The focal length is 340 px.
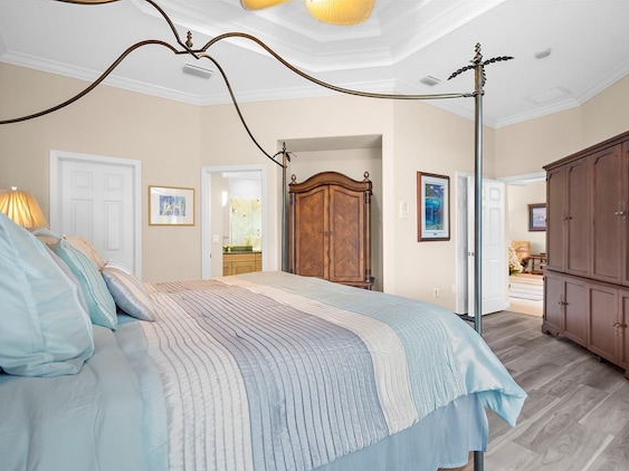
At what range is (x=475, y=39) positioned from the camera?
2986 millimetres

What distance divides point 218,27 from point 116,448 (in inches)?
128

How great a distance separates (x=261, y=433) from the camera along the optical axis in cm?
96

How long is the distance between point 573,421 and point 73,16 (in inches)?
185

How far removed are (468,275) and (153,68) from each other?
4704 mm

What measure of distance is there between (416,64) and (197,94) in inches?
103

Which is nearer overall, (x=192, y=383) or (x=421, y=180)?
(x=192, y=383)

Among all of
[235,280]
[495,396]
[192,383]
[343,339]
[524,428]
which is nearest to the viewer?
[192,383]

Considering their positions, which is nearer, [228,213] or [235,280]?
[235,280]

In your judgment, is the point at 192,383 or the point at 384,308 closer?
the point at 192,383

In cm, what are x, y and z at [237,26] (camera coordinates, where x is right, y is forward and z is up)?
(-68, 305, 187)

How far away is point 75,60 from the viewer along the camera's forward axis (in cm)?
349

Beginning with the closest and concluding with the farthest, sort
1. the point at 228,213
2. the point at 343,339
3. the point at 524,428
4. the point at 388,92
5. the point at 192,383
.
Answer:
the point at 192,383 < the point at 343,339 < the point at 524,428 < the point at 388,92 < the point at 228,213

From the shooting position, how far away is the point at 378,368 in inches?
47.3

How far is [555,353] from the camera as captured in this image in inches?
126

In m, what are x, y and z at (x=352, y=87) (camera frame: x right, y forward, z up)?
(0.46, 4.03, 1.77)

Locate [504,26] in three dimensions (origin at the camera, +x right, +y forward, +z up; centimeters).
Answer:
(158, 276, 174)

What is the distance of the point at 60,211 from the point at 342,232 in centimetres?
304

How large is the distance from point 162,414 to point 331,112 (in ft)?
12.6

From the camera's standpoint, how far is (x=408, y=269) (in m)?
4.12

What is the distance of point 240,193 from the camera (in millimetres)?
6666

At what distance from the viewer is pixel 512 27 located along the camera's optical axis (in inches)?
109

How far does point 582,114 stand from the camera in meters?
4.09
